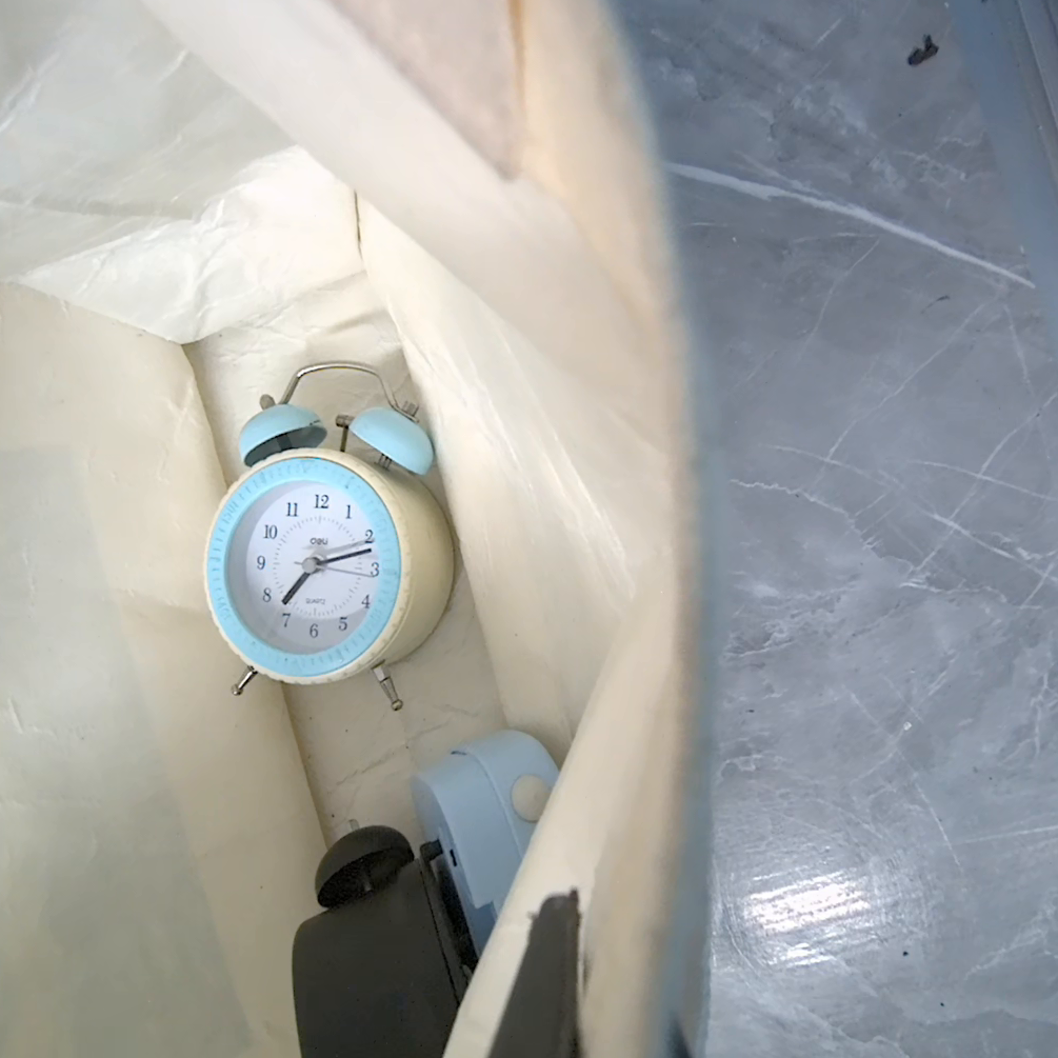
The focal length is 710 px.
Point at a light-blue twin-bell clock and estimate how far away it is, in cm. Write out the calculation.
Position in the image: (332, 549)
Opposite edges: (216, 517), (452, 544)
Size in the image = √((452 - 216)² + (544 - 517)²) = 238 px
Physical size ≈ 9.1 cm
Distance = focal length · physical size / size in the image = 710 · 9.1 / 238 = 27.1 cm
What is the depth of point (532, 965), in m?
0.071
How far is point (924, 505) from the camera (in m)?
0.296
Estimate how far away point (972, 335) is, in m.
0.295
